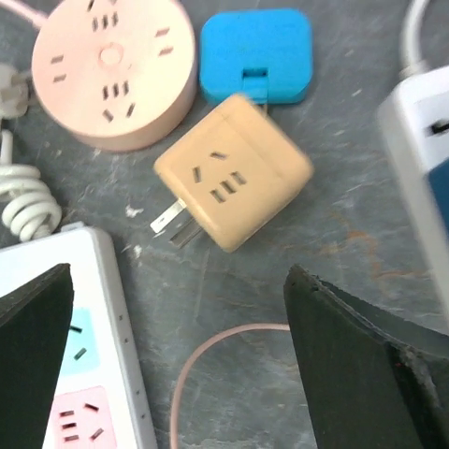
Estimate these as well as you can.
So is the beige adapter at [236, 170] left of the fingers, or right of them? That's right.
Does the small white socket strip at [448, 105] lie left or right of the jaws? Confirmed: right.
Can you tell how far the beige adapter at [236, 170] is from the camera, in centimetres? About 19.0 centimetres.
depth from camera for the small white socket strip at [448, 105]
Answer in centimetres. The depth is 20.6 centimetres.
